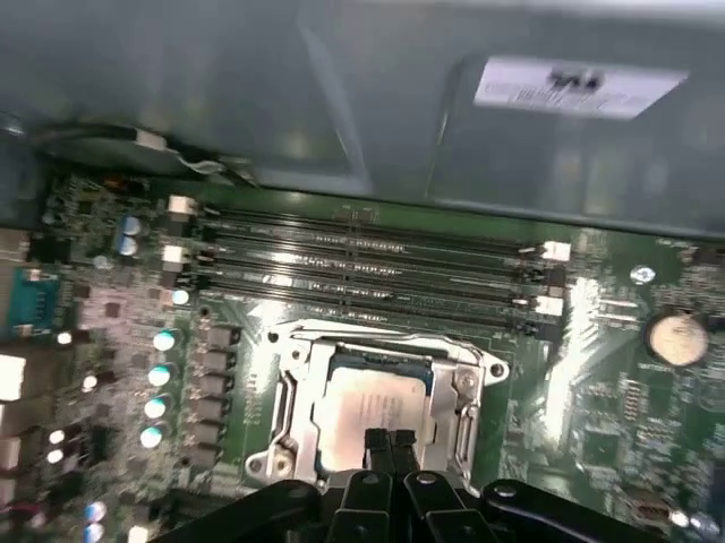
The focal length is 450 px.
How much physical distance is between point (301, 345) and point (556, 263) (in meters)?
0.10

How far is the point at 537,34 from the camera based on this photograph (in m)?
0.06

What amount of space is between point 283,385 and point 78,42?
0.14 metres

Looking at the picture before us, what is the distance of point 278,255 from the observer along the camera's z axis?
0.628 ft

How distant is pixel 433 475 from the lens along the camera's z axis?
0.12 m

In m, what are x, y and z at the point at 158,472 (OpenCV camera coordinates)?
(-0.089, 0.086, 0.195)

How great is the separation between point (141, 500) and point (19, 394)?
0.07 metres

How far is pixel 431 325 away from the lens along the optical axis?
0.607ft

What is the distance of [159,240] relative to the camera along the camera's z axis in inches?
7.80

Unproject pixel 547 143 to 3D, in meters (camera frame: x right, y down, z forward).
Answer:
(0.043, -0.031, 0.103)

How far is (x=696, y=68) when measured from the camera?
65 mm

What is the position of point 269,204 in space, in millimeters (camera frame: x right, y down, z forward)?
(-39, -31, 193)

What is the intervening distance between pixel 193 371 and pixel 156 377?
0.01 metres

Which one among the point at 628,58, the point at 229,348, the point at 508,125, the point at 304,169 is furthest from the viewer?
the point at 229,348

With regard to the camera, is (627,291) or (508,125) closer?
(508,125)

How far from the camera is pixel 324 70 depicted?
0.09 m

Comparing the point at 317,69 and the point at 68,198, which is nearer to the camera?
the point at 317,69

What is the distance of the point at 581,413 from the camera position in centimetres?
18.0

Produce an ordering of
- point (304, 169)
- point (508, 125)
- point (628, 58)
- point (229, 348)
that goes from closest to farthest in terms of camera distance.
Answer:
point (628, 58)
point (508, 125)
point (304, 169)
point (229, 348)

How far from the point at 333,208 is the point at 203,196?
0.06 m

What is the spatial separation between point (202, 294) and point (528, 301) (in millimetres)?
136

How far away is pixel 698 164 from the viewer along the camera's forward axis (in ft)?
0.34

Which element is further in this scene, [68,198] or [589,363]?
[68,198]
